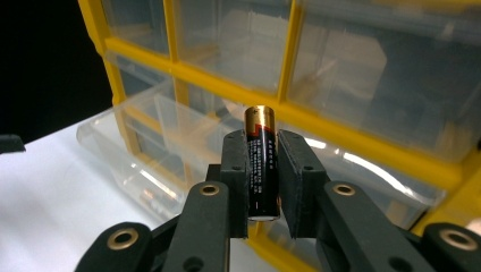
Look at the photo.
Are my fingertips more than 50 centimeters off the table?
No
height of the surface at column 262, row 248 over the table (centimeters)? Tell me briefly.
Its height is 2.2 centimeters.
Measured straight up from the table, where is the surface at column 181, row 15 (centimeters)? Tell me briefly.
Its height is 25.9 centimeters.
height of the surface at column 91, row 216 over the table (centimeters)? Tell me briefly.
Its height is 0.0 centimeters.
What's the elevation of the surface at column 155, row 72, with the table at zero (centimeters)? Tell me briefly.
Its height is 19.8 centimeters.
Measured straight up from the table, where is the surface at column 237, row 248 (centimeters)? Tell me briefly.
It's 0.0 centimeters up.
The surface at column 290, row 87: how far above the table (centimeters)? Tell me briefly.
Its height is 22.7 centimeters.
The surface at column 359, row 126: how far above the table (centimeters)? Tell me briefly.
It's 21.5 centimeters up.
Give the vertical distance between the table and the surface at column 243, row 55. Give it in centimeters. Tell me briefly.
It's 24.0 centimeters up.
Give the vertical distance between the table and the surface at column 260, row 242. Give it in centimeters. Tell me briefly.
Its height is 2.3 centimeters.
